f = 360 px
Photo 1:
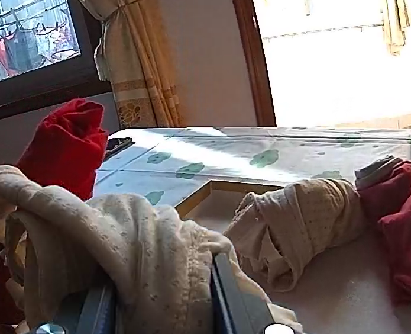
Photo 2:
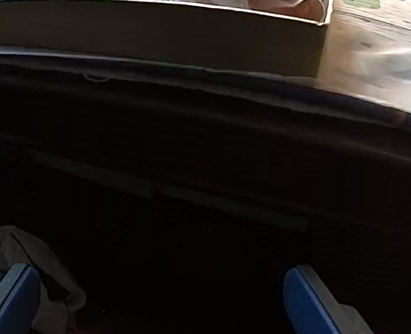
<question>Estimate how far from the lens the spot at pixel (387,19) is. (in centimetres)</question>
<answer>26.5</answer>
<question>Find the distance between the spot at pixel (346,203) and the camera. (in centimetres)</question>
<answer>15.7</answer>
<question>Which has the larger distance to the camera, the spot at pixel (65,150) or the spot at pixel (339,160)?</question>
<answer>spot at pixel (65,150)</answer>
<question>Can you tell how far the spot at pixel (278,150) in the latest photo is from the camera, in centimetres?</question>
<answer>14.7</answer>
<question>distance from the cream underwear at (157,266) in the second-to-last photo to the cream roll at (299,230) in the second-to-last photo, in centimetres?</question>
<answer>20.7</answer>
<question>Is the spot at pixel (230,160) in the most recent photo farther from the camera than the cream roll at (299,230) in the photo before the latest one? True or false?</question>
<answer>False.</answer>
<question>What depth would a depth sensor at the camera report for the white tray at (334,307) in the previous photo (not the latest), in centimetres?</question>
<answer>26.2</answer>
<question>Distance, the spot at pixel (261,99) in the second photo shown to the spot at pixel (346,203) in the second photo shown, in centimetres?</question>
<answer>6.2</answer>
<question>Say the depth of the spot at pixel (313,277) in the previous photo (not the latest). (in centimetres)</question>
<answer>30.1</answer>
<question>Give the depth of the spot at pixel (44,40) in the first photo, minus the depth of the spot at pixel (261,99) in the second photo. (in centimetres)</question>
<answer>124.8</answer>
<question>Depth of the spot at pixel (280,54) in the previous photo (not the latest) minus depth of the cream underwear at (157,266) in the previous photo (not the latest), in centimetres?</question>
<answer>261.1</answer>
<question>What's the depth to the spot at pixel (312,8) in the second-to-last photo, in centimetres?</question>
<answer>259.5</answer>
